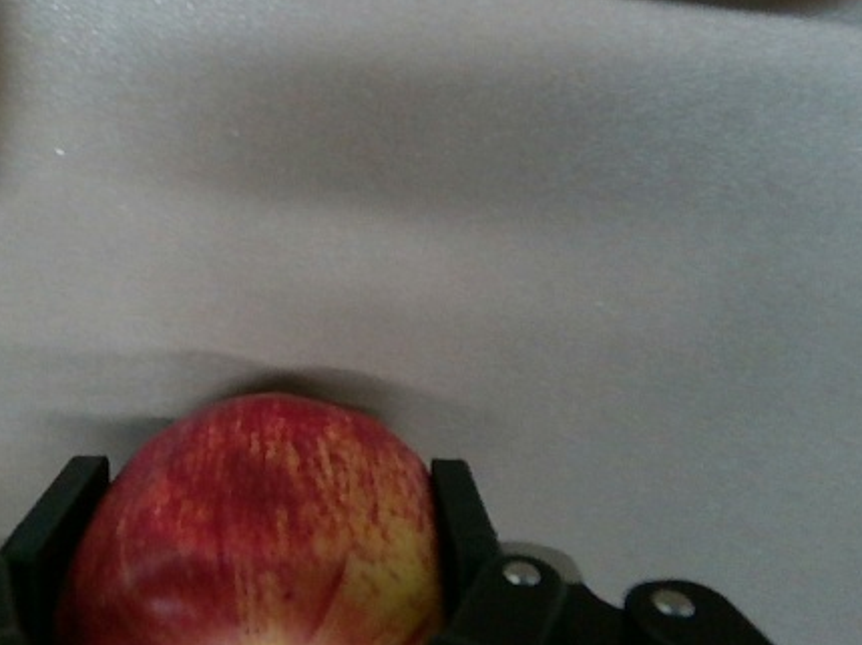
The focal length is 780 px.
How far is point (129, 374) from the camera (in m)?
0.168
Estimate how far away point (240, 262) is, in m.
0.162
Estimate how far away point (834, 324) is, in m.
0.162
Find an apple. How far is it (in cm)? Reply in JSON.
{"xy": [258, 557], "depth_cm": 11.5}
